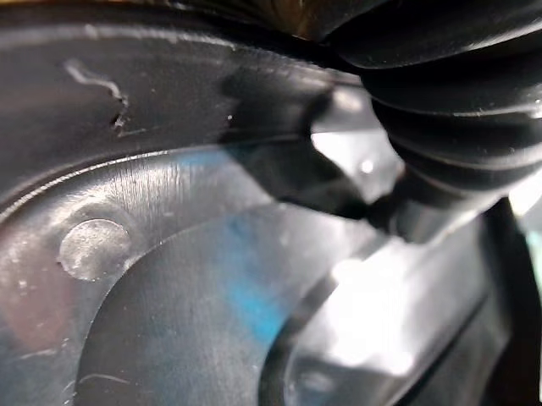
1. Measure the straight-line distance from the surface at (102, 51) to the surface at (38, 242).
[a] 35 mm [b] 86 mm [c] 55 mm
[c] 55 mm
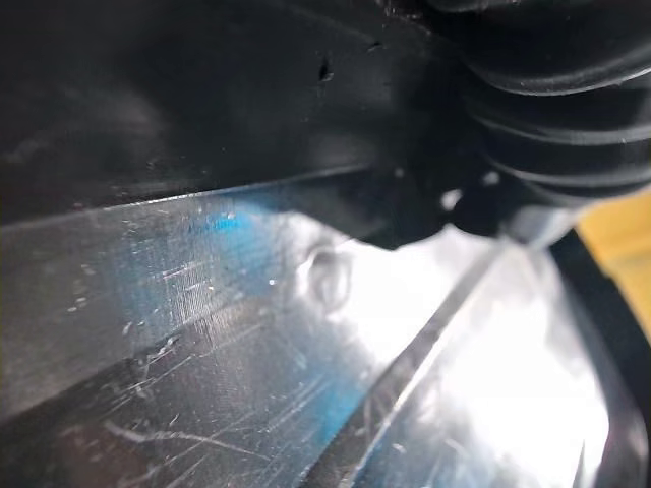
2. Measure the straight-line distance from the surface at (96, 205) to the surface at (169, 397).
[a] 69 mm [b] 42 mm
[b] 42 mm
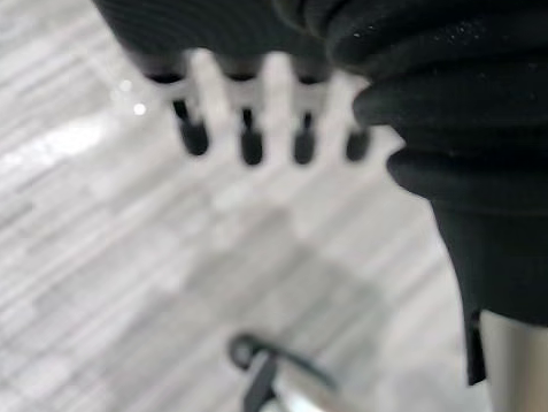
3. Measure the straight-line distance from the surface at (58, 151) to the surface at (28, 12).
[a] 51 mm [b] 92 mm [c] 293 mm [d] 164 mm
[c] 293 mm
